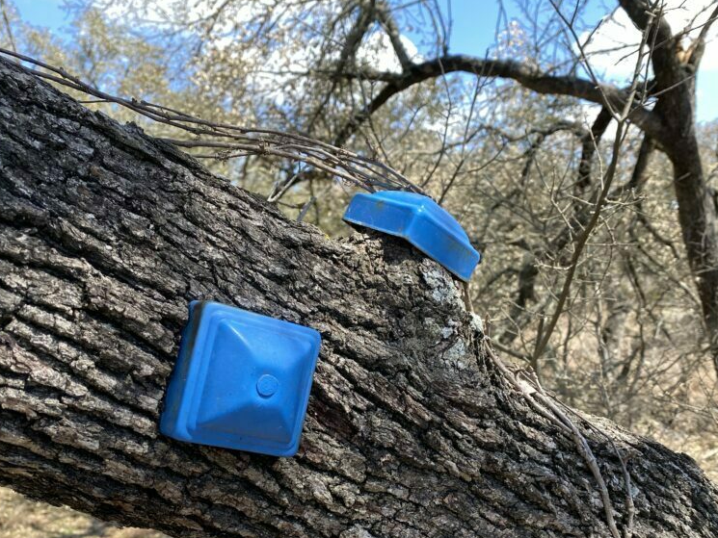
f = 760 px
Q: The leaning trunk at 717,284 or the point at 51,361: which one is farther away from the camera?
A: the leaning trunk at 717,284
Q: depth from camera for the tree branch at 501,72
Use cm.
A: 487.0 centimetres
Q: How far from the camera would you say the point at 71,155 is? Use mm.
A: 1618 millimetres
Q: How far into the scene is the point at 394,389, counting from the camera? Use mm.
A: 1783 millimetres
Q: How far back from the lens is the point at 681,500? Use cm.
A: 204.3 centimetres
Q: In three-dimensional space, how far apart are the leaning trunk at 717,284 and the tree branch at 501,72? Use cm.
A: 187.4 centimetres
